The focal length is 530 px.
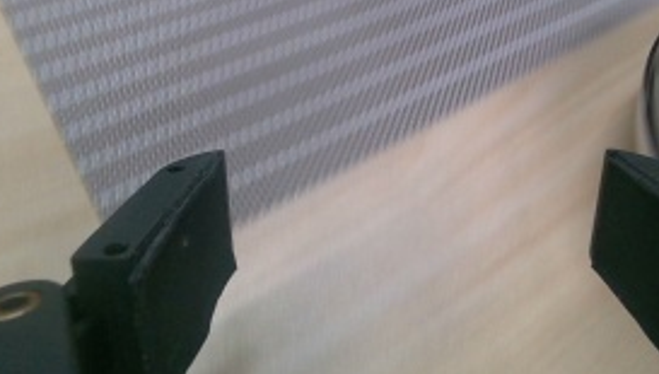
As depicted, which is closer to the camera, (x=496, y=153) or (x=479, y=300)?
(x=479, y=300)

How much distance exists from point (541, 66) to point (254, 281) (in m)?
0.131

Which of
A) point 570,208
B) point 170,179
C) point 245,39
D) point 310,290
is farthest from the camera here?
point 245,39

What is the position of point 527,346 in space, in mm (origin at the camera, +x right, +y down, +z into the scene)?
(53, 42, 139)

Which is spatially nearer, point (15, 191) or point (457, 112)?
point (15, 191)

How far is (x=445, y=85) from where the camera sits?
181 mm

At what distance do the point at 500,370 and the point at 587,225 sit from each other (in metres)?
0.056

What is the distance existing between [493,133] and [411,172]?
34 mm

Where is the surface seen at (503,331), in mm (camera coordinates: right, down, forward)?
(47, 39, 141)

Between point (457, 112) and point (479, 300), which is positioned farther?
point (457, 112)

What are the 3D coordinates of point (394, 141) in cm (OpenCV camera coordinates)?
(2.1, -1.5, 16.7)

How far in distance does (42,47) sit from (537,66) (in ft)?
0.566

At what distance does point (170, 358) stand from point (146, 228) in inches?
0.72

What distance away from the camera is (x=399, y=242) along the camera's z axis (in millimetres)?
150

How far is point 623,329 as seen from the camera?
0.472ft

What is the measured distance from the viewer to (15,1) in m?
0.180

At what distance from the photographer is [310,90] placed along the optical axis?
0.174 meters

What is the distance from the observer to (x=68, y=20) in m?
0.178

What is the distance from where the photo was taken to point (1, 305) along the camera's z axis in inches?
2.58

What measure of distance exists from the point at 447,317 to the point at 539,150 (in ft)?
0.222

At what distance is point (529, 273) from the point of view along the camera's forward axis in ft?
0.489

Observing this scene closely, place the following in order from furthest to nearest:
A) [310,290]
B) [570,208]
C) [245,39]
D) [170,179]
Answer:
[245,39] → [570,208] → [310,290] → [170,179]

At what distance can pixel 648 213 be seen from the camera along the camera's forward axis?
0.073 metres
